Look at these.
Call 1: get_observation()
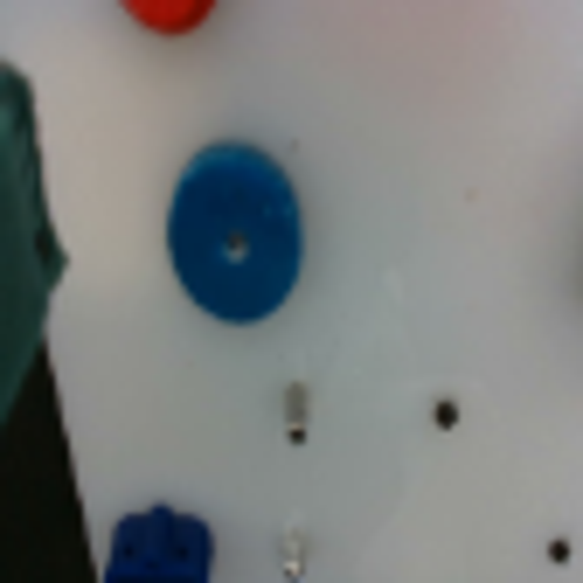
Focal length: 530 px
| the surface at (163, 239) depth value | 33.9 centimeters. |
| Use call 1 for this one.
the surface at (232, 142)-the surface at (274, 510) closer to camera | The surface at (232, 142). |
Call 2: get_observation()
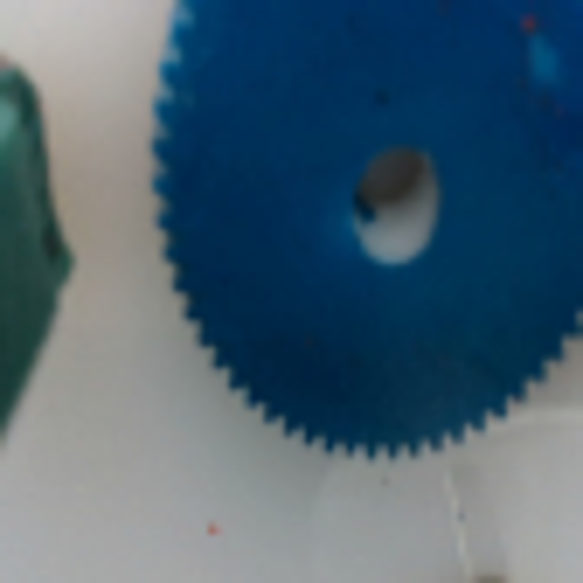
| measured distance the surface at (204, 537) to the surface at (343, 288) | 19.1 centimeters. |
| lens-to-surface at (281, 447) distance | 28.4 centimeters. |
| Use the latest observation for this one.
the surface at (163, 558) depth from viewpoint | 32.1 centimeters. |
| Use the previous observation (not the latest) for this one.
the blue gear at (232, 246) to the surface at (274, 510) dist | 21.0 centimeters. |
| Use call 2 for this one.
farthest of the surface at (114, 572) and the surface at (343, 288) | The surface at (114, 572). |
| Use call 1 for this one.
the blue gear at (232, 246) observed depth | 30.0 centimeters. |
